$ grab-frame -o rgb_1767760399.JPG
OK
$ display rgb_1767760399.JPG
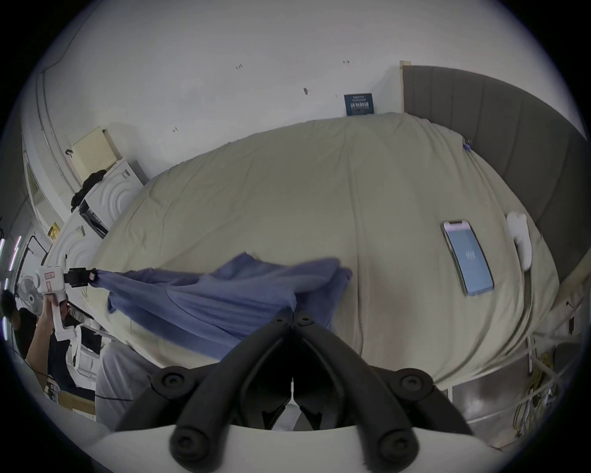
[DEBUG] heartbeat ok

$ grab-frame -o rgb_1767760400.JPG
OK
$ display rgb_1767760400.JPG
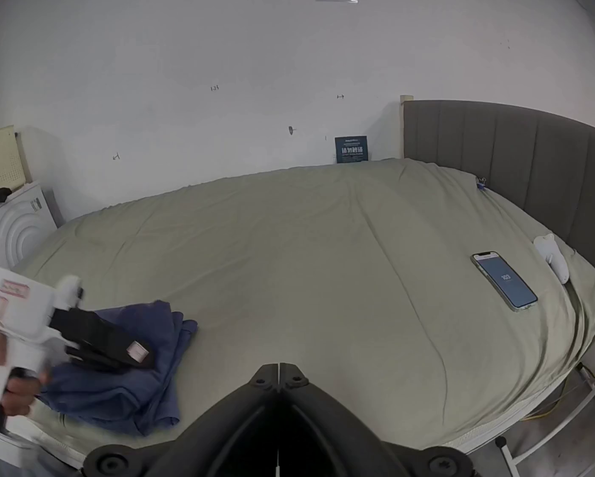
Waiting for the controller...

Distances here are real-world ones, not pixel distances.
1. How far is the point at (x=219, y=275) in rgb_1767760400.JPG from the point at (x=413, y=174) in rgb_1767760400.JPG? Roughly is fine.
~76 centimeters
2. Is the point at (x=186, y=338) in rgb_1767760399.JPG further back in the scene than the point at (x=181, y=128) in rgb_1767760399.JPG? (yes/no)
no
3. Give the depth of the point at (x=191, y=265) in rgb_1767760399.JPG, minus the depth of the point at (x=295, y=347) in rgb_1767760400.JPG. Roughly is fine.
7 centimeters
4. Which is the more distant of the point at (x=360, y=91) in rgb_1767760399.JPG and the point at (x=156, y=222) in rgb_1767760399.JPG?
the point at (x=360, y=91) in rgb_1767760399.JPG
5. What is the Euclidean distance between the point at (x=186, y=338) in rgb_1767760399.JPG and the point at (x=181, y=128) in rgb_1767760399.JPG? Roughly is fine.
~131 centimeters
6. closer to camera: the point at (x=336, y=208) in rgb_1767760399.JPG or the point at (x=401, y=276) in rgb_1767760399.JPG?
the point at (x=401, y=276) in rgb_1767760399.JPG
